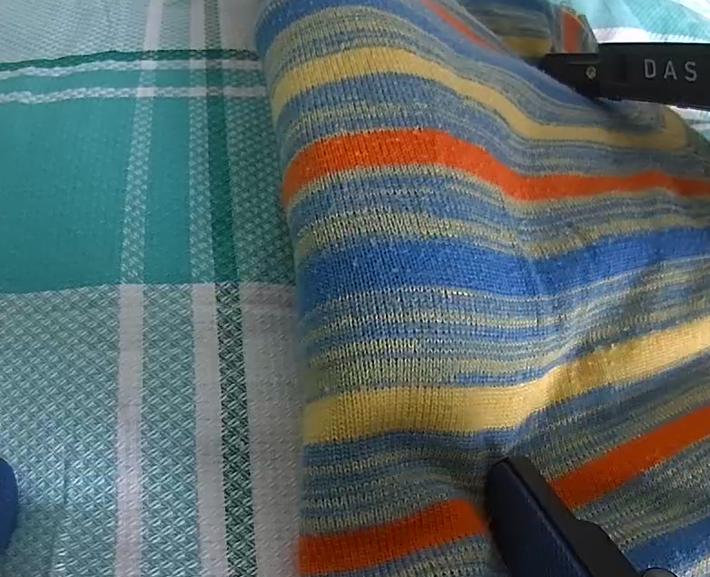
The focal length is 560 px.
<question>Can you see whether the spot at pixel (x=21, y=461) or the spot at pixel (x=131, y=90) is farther from the camera?</question>
<answer>spot at pixel (x=131, y=90)</answer>
<question>Depth-wise, which is further back, the spot at pixel (x=47, y=550) or the spot at pixel (x=708, y=480)?</question>
<answer>spot at pixel (x=708, y=480)</answer>
<question>How far does the camera sit from the spot at pixel (x=322, y=472) in cm? Number only.</question>
<answer>9.9</answer>
